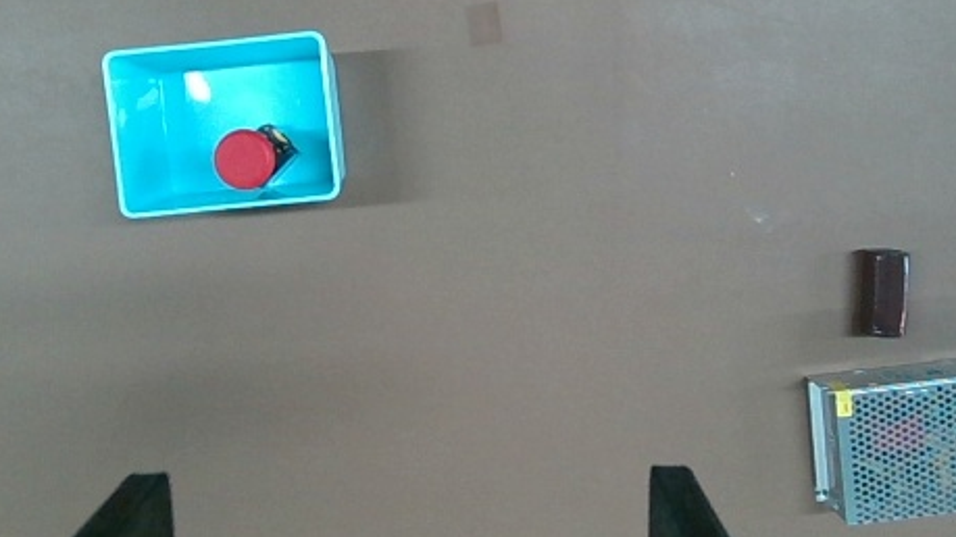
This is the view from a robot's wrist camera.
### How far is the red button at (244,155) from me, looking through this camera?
It's 51.2 centimeters away.

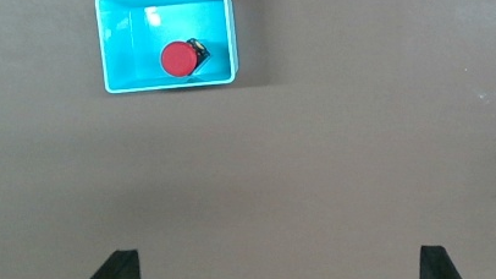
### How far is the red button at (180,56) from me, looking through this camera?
It's 51.1 centimeters away.

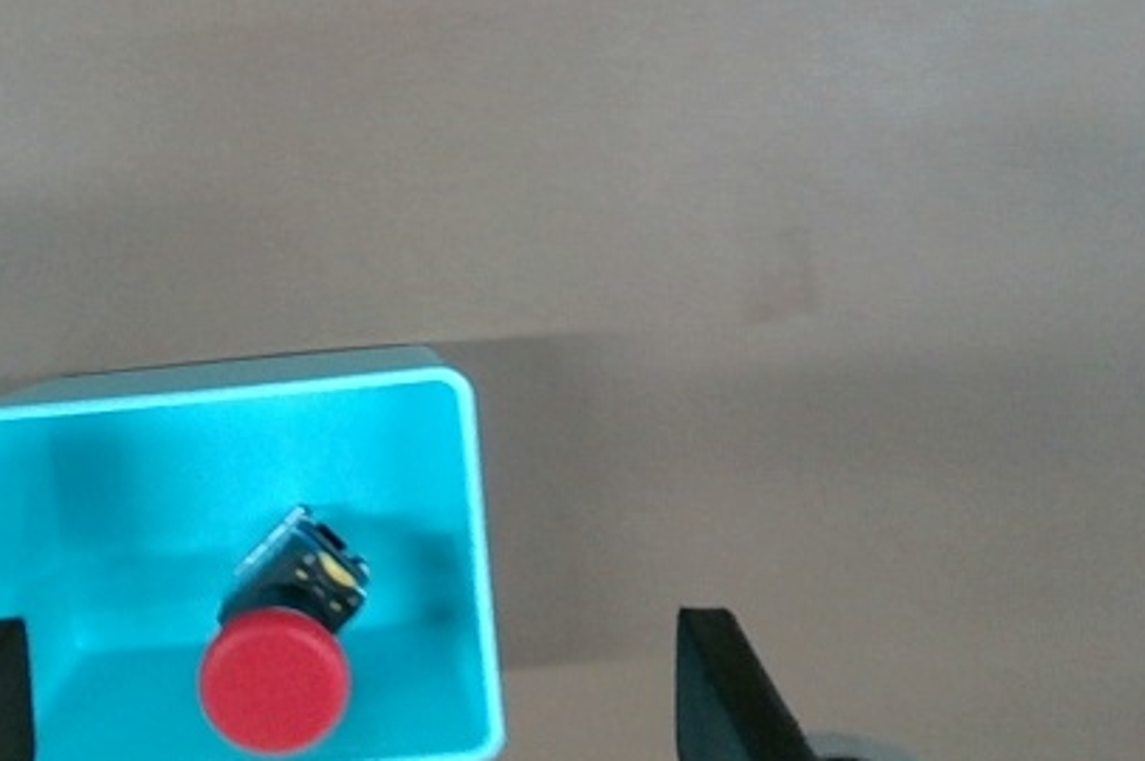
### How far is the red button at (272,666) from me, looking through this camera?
It's 27.8 centimeters away.

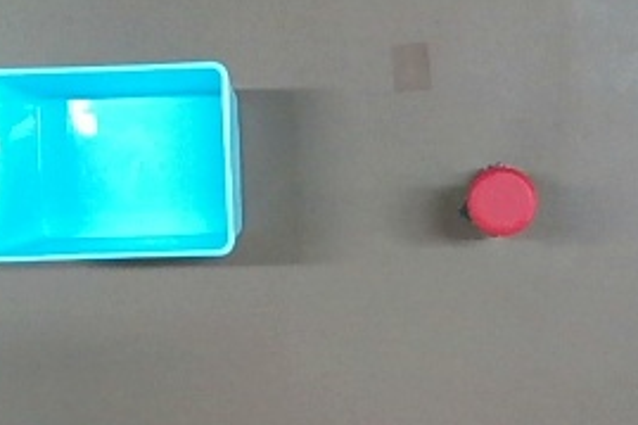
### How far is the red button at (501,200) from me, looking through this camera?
It's 51.0 centimeters away.

